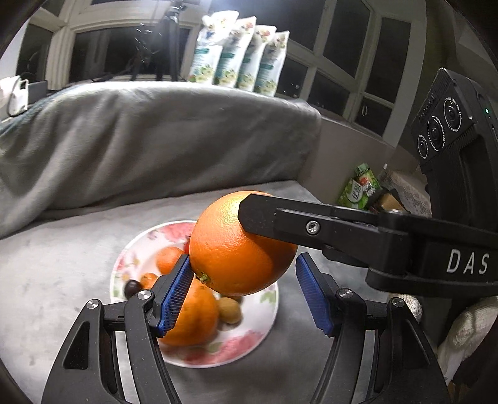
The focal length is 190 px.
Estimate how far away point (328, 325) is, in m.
0.062
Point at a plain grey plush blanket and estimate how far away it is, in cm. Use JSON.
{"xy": [92, 148], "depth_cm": 19.5}
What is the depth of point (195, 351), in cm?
13.1
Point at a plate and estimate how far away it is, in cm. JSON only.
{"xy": [234, 341], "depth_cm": 14.7}
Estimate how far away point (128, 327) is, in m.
0.051
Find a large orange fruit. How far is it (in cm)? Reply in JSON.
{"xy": [237, 263], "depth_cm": 9.3}
